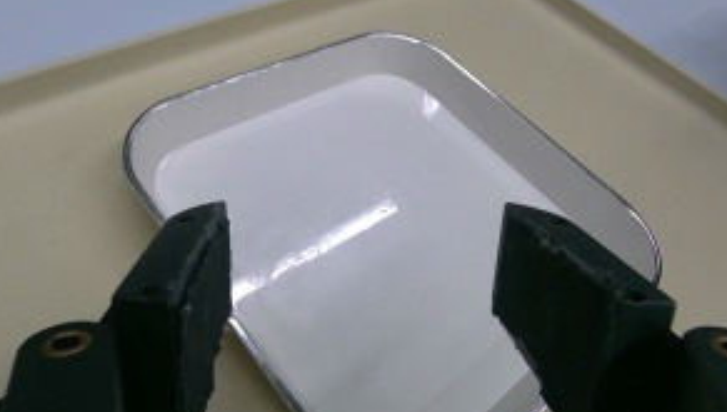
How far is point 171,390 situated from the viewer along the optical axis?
0.219 feet

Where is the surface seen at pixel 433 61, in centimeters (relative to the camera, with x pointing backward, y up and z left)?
(-25.6, 6.7, -3.2)

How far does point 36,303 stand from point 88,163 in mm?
56

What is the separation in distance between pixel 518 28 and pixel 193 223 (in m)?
0.283

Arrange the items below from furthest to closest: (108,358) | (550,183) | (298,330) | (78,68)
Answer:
(550,183), (78,68), (298,330), (108,358)

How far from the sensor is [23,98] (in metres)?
0.192

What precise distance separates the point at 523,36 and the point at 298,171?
178 millimetres

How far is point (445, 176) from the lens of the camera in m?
0.232

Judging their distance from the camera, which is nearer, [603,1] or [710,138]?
[710,138]

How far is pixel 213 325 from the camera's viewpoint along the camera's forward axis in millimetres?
83

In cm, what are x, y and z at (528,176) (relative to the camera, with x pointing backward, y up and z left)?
(-24.0, 1.3, -7.0)

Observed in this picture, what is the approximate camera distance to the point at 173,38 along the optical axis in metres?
0.227

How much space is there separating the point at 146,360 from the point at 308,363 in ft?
0.344

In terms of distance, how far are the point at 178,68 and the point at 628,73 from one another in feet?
0.813

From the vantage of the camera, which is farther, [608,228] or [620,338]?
[608,228]

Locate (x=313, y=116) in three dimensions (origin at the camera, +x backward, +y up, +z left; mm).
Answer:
(-233, 39, 22)

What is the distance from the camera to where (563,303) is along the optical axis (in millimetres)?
82

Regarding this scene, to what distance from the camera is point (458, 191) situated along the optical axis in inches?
9.02

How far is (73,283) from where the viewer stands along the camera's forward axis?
0.161 m

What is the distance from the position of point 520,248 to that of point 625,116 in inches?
9.31

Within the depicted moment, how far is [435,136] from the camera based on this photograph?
0.808ft

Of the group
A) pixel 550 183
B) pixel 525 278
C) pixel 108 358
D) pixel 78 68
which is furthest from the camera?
pixel 550 183

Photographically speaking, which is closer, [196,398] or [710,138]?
[196,398]
